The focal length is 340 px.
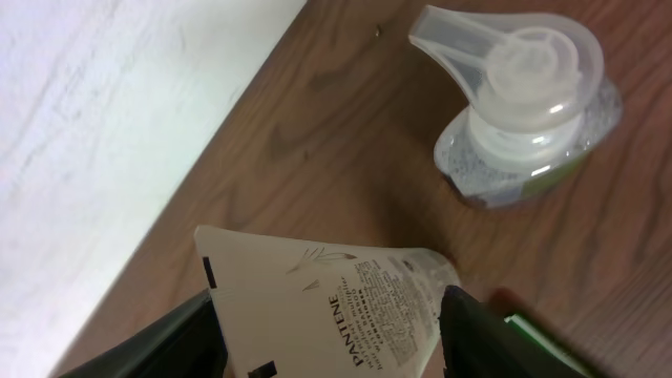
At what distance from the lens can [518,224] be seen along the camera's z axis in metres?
0.237

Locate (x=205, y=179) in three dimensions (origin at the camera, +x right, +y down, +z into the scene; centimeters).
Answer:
(-14.2, -0.9, 37.9)

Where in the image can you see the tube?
(327, 289)

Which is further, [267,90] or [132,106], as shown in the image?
[267,90]

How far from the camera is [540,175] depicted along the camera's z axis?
0.493 feet

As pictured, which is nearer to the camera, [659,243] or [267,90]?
[659,243]

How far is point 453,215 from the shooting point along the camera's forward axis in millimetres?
257

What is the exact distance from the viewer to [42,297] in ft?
1.197

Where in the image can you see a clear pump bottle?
(524, 100)

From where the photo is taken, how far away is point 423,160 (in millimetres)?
273

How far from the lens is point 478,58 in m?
0.105

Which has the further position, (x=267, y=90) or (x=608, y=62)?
(x=267, y=90)

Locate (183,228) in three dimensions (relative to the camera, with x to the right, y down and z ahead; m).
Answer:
(-0.169, 0.046, 0.384)

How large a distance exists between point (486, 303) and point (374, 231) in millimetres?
98

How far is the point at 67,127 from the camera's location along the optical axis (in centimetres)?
27.7

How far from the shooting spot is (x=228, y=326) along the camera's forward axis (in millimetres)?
73

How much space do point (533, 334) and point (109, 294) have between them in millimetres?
460

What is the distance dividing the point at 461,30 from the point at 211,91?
0.975 ft
